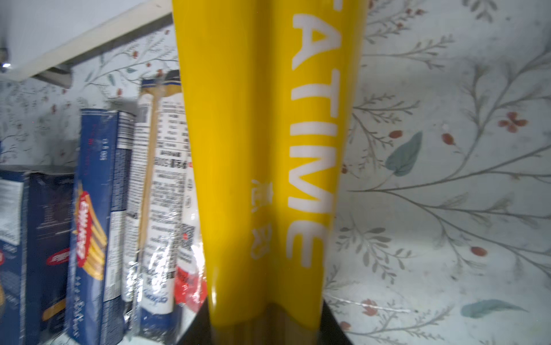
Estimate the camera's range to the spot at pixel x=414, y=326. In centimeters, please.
about 13.8 cm
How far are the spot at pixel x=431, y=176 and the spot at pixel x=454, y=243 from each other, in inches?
about 1.7 in
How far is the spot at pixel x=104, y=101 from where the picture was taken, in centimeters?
about 27.8 cm
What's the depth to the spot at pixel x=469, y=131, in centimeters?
about 12.9 cm
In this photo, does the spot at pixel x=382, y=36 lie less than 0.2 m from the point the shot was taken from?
yep
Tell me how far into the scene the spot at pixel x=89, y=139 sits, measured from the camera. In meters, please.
about 0.226 m
